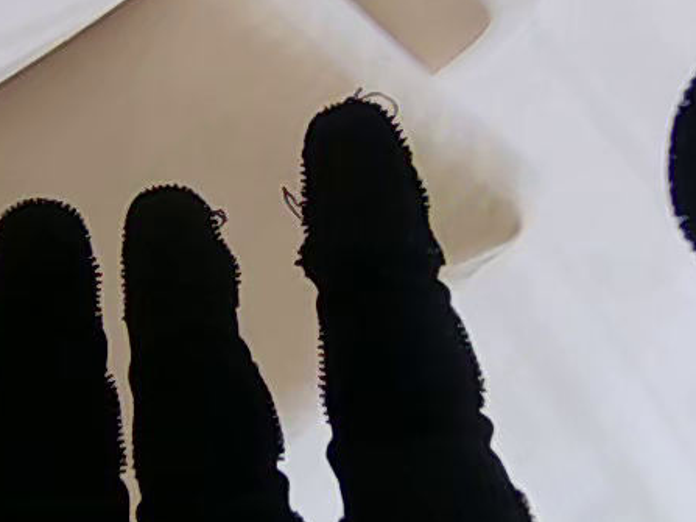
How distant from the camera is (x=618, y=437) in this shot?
1.704 feet

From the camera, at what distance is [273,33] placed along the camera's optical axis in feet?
1.393

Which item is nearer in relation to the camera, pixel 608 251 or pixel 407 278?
pixel 407 278

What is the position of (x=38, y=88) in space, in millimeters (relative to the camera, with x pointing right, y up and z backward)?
(-142, 79, -370)

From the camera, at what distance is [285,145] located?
0.420 metres

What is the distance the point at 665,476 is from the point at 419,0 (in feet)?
1.009

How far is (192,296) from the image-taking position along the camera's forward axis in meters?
0.114

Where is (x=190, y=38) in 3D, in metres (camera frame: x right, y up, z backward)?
(-0.078, 0.110, -0.406)

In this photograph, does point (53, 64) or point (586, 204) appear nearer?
point (53, 64)

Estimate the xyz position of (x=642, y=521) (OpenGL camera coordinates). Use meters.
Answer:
(0.163, -0.147, -0.530)

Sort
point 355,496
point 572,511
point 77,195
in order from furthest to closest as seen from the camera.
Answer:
point 572,511 > point 77,195 > point 355,496

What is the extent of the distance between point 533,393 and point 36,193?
28.8 centimetres

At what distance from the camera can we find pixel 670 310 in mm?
542

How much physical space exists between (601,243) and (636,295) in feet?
0.121

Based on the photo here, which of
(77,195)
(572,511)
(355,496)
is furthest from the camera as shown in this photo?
(572,511)

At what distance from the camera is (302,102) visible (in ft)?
1.401

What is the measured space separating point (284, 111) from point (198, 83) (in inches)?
1.80

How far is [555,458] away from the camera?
500 millimetres

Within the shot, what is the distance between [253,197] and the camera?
408 millimetres

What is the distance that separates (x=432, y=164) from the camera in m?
0.458

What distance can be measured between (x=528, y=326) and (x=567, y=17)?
0.190 meters

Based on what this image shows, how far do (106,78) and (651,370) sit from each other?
353 millimetres
